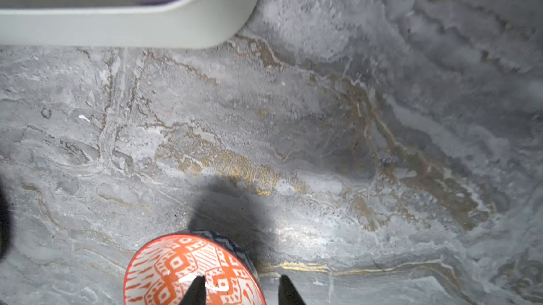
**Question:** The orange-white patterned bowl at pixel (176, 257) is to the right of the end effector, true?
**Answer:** nope

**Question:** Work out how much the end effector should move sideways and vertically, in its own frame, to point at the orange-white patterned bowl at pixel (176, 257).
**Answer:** 60 millimeters left, 70 millimeters down

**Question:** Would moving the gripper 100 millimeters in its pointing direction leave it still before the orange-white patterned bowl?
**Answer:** nope

